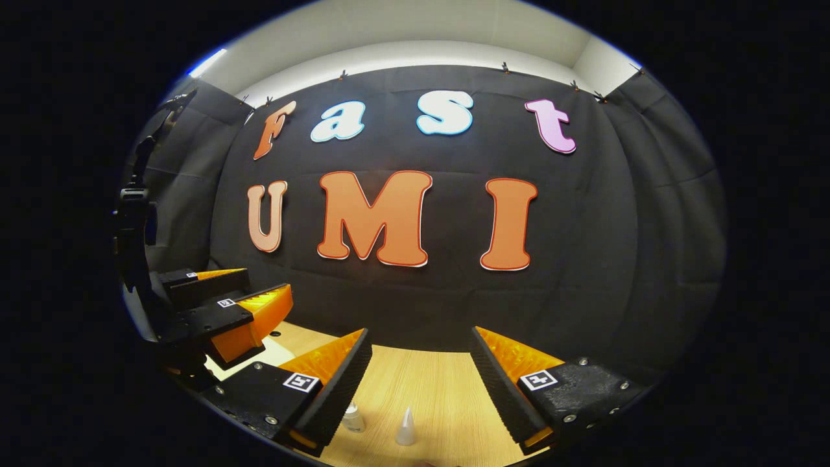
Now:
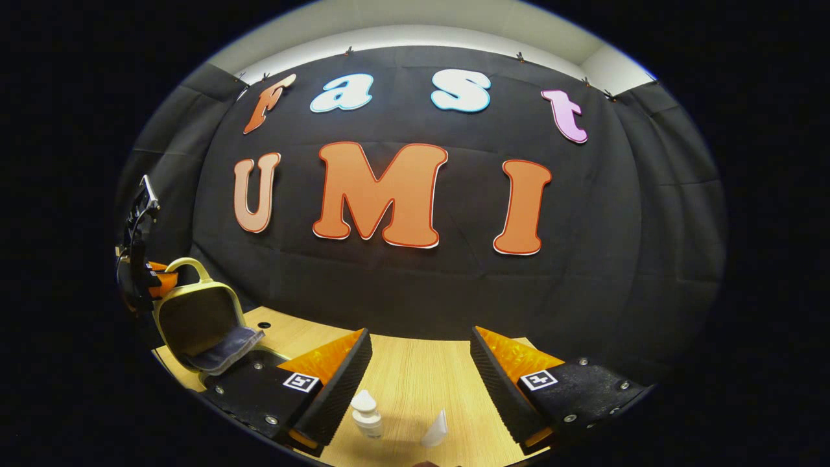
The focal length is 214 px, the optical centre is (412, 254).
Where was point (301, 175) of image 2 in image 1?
[305, 202]
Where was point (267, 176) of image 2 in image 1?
[276, 202]
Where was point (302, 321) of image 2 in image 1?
[310, 332]
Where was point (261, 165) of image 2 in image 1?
[271, 192]
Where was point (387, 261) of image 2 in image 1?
[383, 278]
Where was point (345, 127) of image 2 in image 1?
[341, 156]
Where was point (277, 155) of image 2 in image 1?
[284, 183]
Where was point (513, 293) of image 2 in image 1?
[504, 307]
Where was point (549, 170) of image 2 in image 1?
[534, 185]
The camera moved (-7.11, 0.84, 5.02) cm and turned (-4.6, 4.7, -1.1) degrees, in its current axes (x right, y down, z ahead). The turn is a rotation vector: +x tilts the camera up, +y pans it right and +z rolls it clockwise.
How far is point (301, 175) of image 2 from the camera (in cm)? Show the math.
Match in image 1: (305, 202)
Lens distortion: too large to triangulate
Estimated depth ≈ 51.0 cm
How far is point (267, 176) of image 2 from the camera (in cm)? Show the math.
Match in image 1: (276, 202)
Lens distortion: too large to triangulate
Estimated depth ≈ 51.4 cm
